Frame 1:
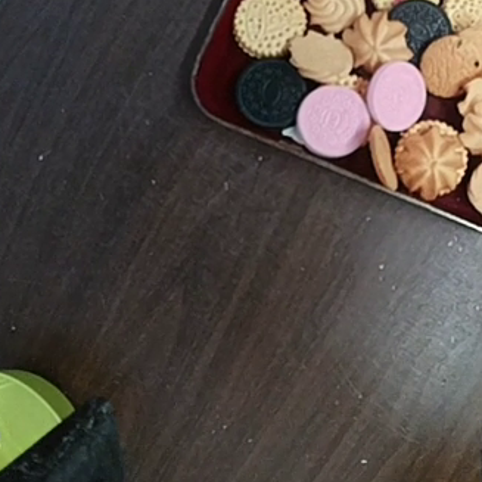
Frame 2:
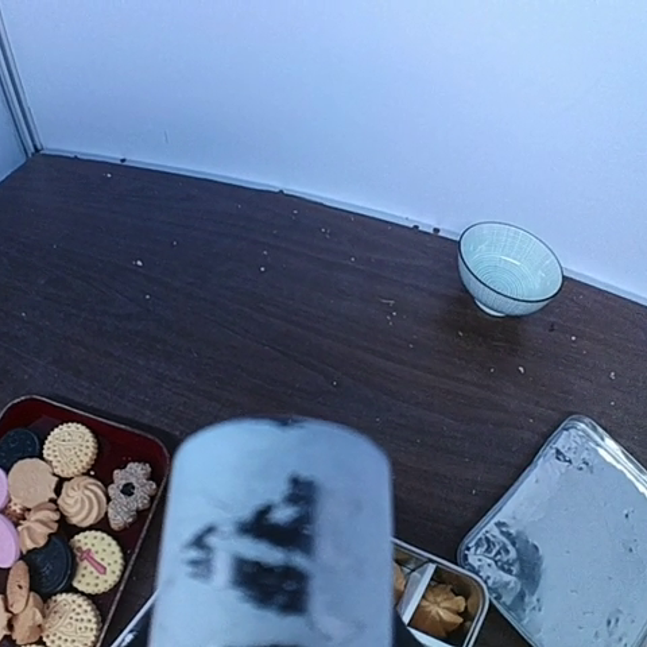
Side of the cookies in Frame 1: right.
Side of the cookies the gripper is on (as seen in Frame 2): right
